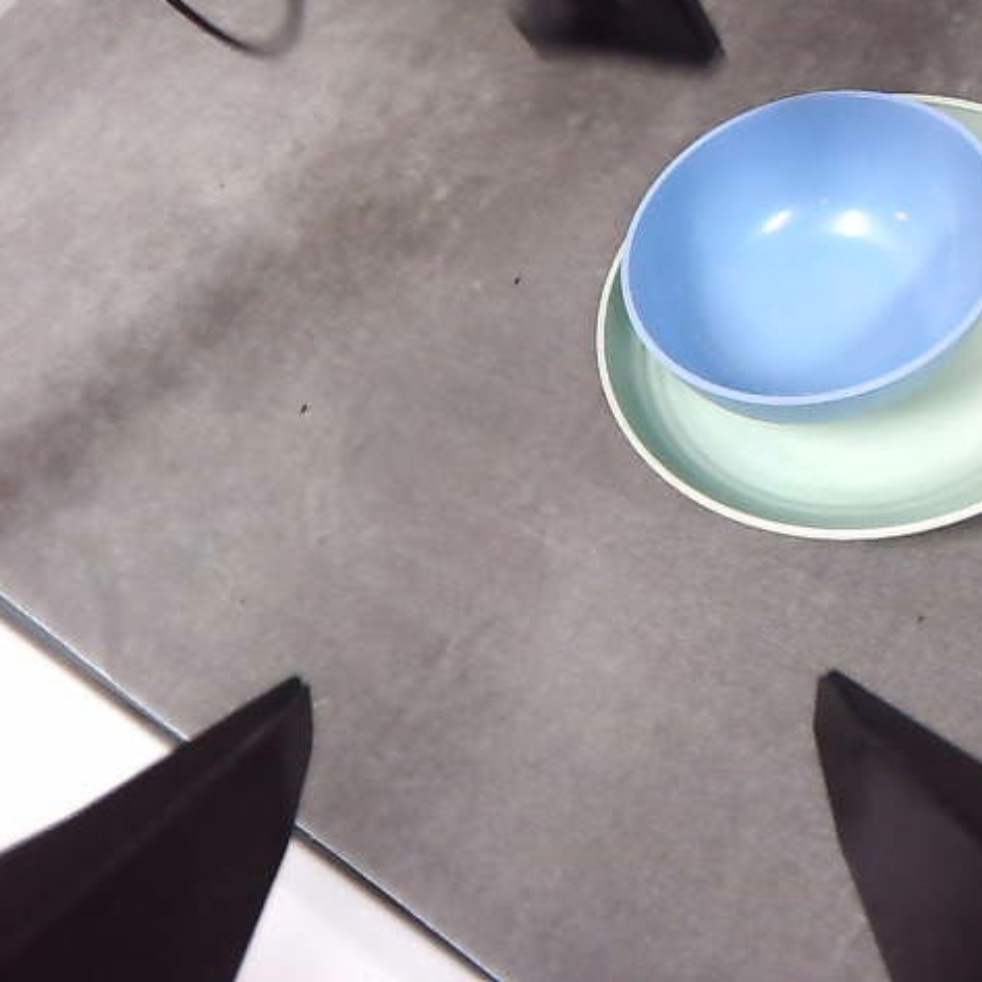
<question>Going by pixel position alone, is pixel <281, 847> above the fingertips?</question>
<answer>No.</answer>
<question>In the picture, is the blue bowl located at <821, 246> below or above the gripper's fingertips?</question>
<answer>Above.</answer>
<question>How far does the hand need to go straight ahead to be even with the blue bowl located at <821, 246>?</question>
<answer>About 307 millimetres.</answer>
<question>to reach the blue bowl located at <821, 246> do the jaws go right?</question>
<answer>Yes.</answer>
